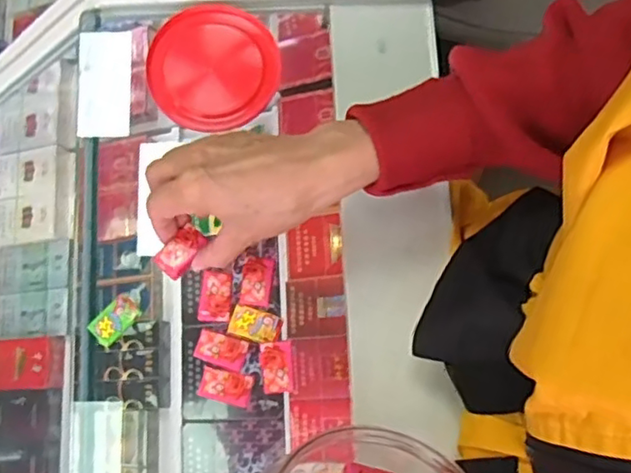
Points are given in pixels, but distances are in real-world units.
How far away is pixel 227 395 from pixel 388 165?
187 mm

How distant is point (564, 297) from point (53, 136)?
62.7cm

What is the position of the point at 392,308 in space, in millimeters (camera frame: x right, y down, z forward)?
(55, 54, 448)

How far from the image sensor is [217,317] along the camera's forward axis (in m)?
0.420

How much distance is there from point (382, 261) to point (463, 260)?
0.066 metres

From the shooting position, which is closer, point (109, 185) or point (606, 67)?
point (606, 67)

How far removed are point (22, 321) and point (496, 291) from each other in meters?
0.512

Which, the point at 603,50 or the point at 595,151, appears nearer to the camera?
the point at 595,151

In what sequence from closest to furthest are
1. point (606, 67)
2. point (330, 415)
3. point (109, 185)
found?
point (606, 67), point (330, 415), point (109, 185)

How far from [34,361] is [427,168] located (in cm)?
47.9

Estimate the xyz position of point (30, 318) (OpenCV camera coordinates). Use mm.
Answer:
(-317, 92, 646)

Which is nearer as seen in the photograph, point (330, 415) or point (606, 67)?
point (606, 67)

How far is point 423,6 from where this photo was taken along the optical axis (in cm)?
50.5

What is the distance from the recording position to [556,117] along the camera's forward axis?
0.364 meters

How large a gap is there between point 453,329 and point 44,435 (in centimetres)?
45.8

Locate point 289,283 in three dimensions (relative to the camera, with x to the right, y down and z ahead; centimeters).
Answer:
(-2.6, 4.6, 57.6)

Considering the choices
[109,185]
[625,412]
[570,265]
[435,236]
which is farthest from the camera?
[109,185]

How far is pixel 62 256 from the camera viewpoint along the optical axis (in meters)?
0.655

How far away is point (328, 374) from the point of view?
542mm

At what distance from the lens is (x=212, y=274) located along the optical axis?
42.5 cm

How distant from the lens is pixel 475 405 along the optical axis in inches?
14.97

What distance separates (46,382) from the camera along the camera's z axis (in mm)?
621

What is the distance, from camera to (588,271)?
0.222 m
